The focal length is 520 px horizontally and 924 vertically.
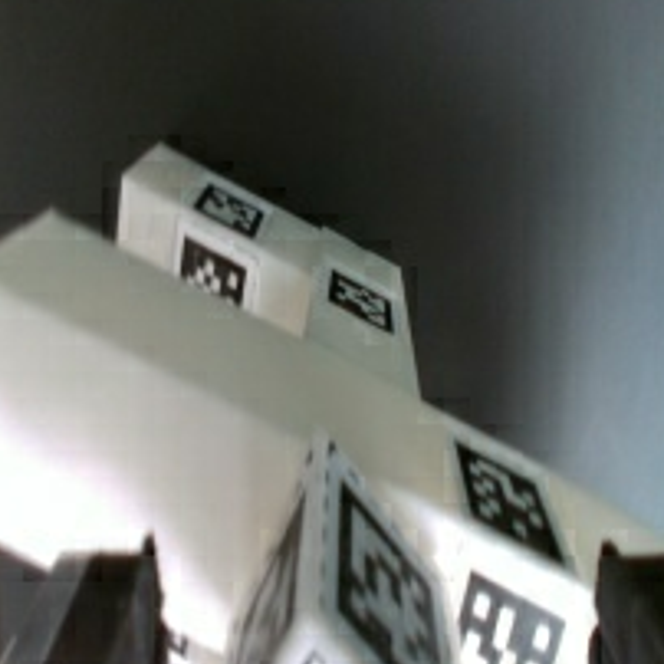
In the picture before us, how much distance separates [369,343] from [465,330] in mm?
70

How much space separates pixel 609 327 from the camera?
0.627 feet

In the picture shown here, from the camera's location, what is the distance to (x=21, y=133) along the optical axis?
191mm

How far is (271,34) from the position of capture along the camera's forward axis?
0.590 feet

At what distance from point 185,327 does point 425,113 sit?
0.108m

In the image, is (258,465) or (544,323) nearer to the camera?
(258,465)

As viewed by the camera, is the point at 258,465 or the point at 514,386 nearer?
the point at 258,465

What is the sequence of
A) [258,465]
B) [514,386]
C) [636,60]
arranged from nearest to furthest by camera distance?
[258,465]
[636,60]
[514,386]

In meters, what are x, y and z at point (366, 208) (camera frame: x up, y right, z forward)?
(0.025, 0.013, 0.189)

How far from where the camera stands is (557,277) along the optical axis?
0.189 meters

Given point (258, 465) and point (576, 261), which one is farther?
point (576, 261)

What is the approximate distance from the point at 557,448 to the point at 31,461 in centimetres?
17.7

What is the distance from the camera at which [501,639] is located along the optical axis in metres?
0.099

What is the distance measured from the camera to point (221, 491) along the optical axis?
0.311 feet

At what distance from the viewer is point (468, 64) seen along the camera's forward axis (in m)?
0.178

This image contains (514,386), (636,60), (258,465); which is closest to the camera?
(258,465)

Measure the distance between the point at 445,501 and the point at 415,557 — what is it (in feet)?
0.037

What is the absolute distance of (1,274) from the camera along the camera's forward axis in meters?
0.094

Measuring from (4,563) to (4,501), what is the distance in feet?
0.501

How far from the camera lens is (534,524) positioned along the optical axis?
0.105 meters

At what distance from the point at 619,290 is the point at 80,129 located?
199 mm

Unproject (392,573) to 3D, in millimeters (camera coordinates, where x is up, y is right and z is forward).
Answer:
(-21, 9, 81)

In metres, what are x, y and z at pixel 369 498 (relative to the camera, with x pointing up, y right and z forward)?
(-0.016, 0.006, 0.088)
